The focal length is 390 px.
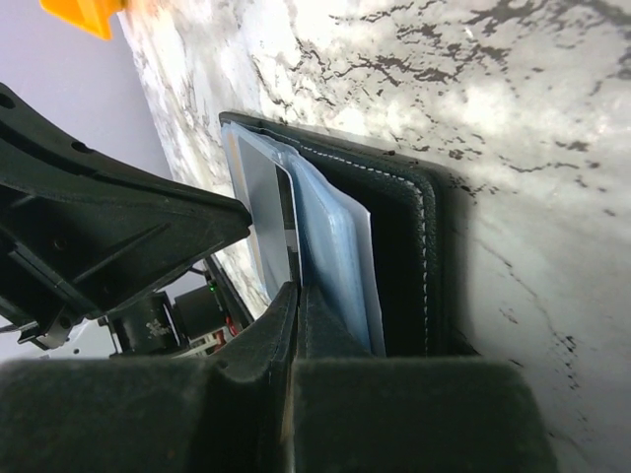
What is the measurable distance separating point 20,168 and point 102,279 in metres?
0.06

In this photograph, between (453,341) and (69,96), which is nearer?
(453,341)

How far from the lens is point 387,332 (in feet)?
0.35

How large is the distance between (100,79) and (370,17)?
649mm

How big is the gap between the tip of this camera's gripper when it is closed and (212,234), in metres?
0.06

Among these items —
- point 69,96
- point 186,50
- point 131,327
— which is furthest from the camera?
point 69,96

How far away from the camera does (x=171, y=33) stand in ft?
0.84

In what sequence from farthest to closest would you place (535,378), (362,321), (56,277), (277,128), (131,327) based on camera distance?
(131,327)
(56,277)
(277,128)
(362,321)
(535,378)

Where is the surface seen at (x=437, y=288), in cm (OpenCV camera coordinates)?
(2.6, 1.1, 8.3)

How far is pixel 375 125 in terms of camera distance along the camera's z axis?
8.9cm

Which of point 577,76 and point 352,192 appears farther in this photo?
point 352,192

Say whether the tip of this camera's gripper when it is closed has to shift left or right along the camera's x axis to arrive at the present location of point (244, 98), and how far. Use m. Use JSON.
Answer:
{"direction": "left", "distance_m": 0.026}

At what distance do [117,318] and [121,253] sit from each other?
32.5cm

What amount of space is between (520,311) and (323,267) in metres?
0.06

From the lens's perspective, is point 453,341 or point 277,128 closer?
point 453,341

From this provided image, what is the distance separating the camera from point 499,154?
0.203 feet

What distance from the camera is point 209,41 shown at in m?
0.18

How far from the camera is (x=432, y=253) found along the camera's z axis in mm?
80

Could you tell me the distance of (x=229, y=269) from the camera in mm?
424

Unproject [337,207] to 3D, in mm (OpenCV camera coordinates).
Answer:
(5, -8, 94)

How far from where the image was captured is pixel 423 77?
70 millimetres

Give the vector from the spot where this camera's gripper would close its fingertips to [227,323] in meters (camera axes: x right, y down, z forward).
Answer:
(-0.115, 0.093, 0.365)

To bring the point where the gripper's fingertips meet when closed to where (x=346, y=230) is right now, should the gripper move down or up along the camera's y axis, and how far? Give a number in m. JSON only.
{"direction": "up", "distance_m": 0.022}

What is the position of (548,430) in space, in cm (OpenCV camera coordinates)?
(4.4, 3.7, 7.3)

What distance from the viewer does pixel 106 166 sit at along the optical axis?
0.563 ft

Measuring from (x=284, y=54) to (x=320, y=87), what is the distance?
0.074 feet

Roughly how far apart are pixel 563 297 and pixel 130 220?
164 millimetres
